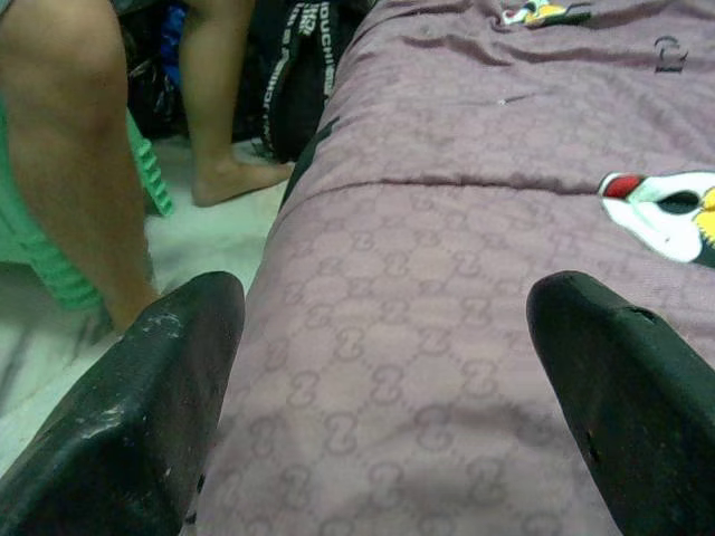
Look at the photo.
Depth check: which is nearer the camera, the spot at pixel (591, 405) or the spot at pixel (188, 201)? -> The spot at pixel (591, 405)
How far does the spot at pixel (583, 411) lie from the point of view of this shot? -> 80 mm
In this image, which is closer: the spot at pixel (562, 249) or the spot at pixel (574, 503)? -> The spot at pixel (574, 503)
